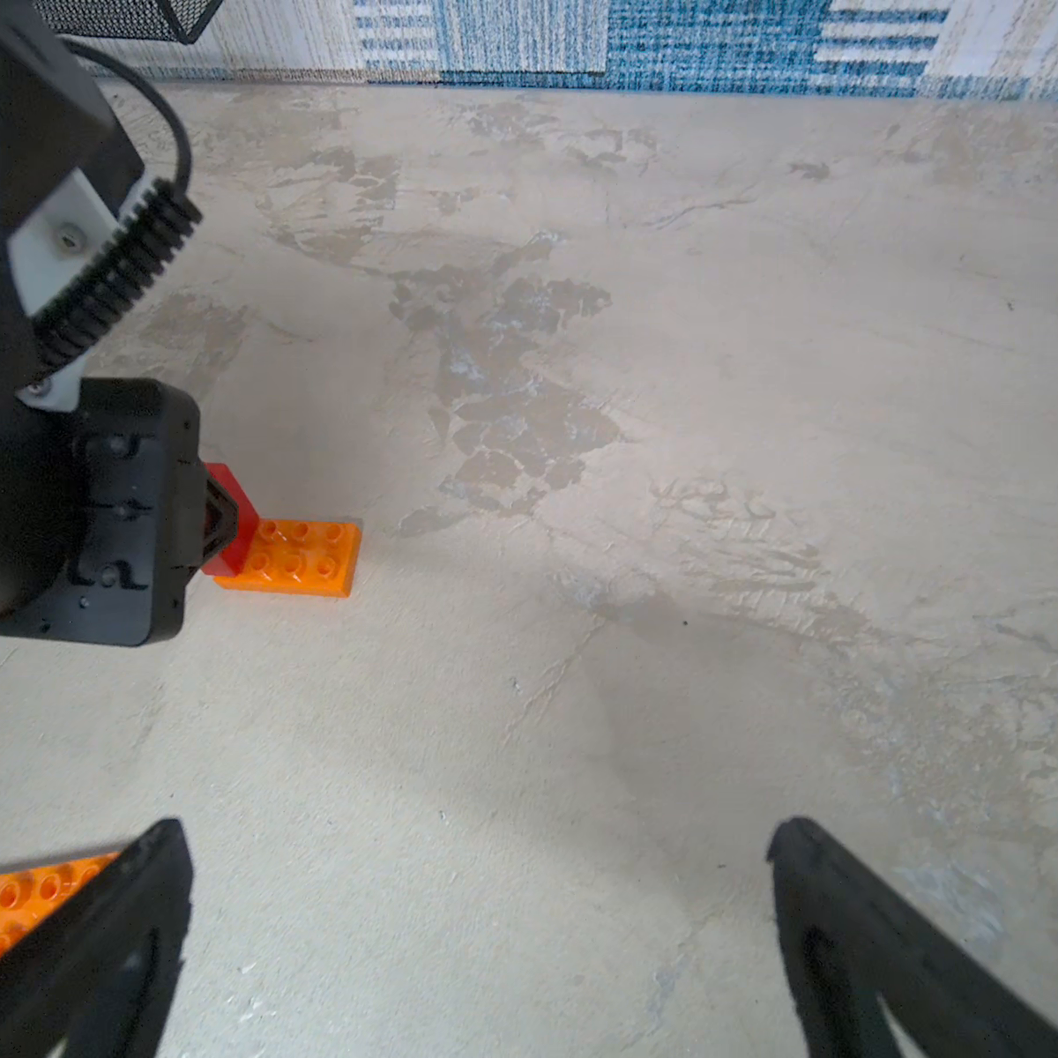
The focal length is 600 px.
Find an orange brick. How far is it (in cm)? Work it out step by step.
Position in the image: (301, 560)
Edges: (285, 592), (290, 520)
Apparent size = √((290 - 285)² + (592 - 520)²) = 72 px
True size ≈ 3.2 cm
Distance = focal length × true size / apparent size = 600 × 3.2 / 72 = 26.7 cm
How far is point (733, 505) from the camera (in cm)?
26.9
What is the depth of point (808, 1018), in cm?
8.7
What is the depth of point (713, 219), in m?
0.352
